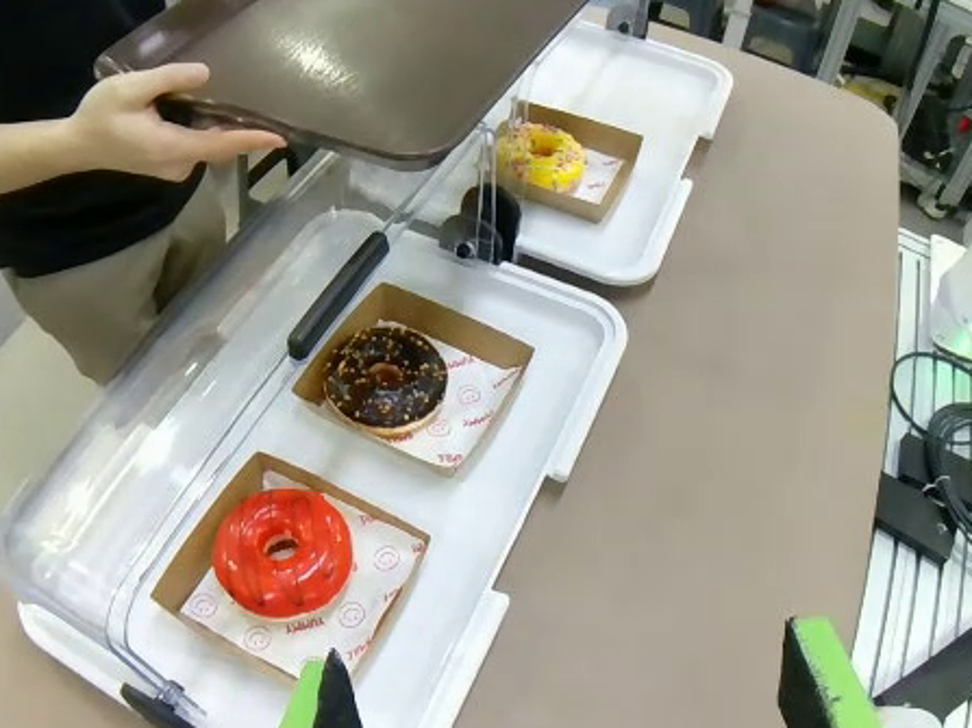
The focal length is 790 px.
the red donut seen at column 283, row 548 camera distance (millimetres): 506
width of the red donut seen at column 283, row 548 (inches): 3.6
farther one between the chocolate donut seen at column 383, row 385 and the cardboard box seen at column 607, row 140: cardboard box
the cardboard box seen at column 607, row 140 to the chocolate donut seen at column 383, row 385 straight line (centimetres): 40.4
